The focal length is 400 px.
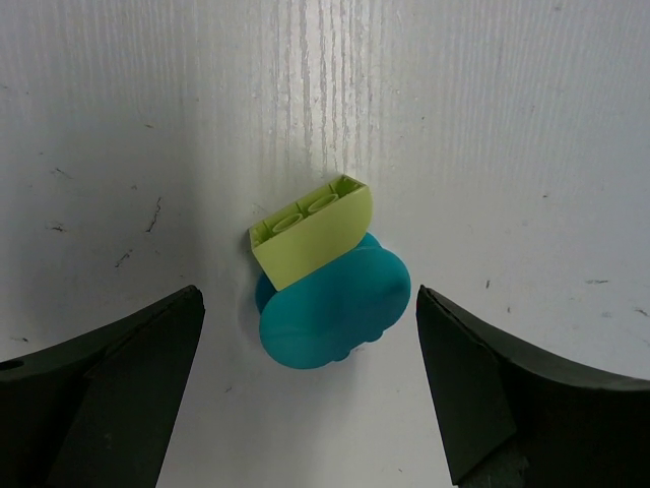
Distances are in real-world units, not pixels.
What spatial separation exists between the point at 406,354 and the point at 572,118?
0.139 m

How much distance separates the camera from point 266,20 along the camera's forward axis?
5.80 inches

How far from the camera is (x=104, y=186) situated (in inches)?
6.02

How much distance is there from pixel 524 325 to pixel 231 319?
0.517 ft

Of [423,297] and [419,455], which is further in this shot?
[419,455]

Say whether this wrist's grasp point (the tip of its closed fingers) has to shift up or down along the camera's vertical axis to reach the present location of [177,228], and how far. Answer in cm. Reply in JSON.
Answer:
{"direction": "up", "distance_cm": 2.5}

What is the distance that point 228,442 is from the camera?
0.201m

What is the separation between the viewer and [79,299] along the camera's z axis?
16.4cm

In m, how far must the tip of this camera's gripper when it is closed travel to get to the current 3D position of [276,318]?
0.015

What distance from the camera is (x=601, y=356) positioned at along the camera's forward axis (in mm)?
238

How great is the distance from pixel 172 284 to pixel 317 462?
12.7cm

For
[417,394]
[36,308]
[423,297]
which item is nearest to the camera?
[423,297]

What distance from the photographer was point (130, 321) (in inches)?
4.09

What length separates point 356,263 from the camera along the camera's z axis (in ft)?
0.489

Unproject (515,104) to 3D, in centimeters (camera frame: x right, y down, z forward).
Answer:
(8.6, -6.6, 17.8)

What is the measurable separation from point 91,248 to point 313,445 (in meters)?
0.147

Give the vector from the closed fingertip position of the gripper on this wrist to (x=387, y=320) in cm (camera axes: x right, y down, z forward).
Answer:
(3.1, 1.2, 1.2)

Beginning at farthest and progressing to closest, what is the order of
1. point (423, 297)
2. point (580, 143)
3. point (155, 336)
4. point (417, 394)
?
point (417, 394), point (580, 143), point (423, 297), point (155, 336)

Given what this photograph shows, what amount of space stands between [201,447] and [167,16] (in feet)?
0.628

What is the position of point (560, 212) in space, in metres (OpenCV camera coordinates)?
(0.119, -0.019, 0.200)

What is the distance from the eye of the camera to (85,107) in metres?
0.144

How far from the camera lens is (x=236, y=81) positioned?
151 mm

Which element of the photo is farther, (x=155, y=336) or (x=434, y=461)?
(x=434, y=461)

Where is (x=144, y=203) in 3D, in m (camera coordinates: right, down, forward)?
(-0.072, -0.018, 0.158)

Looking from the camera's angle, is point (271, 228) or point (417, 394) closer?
point (271, 228)

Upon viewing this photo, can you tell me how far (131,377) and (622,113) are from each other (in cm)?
23.4

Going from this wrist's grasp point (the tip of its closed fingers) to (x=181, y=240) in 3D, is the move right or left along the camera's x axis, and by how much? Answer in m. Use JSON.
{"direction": "left", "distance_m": 0.054}
